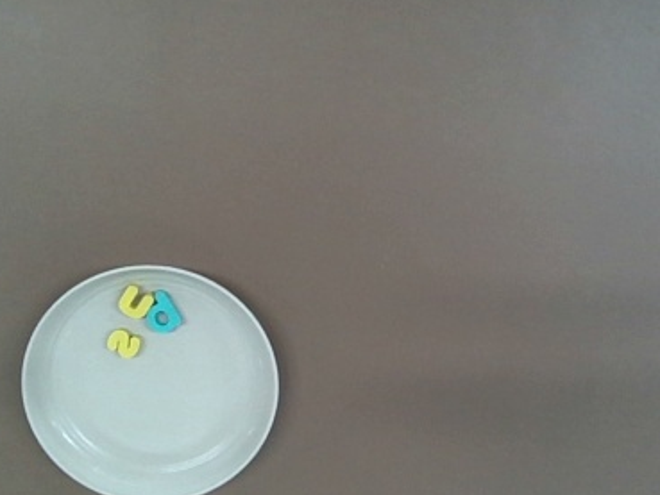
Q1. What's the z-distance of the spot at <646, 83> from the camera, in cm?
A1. Close to 54.7 cm.

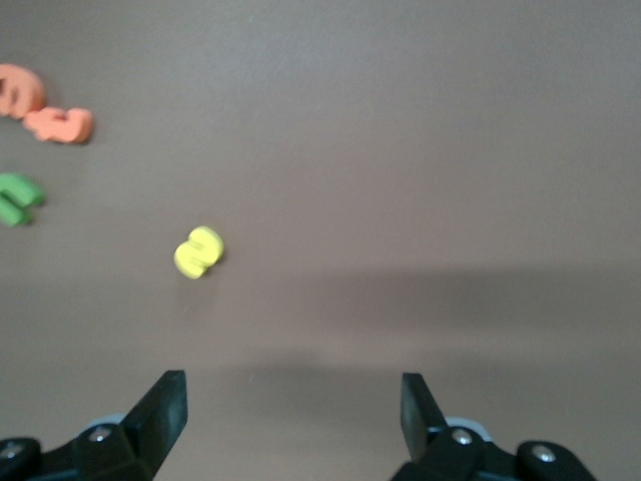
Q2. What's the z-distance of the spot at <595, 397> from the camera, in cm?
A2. Close to 20.8 cm.

